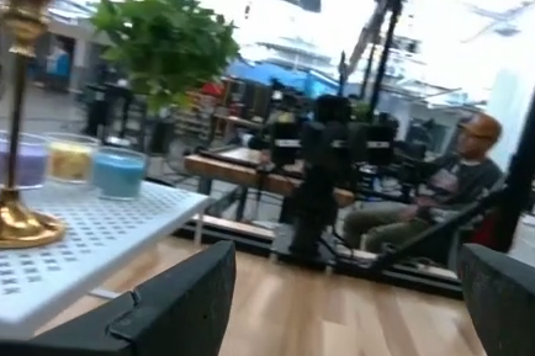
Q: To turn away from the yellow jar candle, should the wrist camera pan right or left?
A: Right
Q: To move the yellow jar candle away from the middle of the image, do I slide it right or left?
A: Left
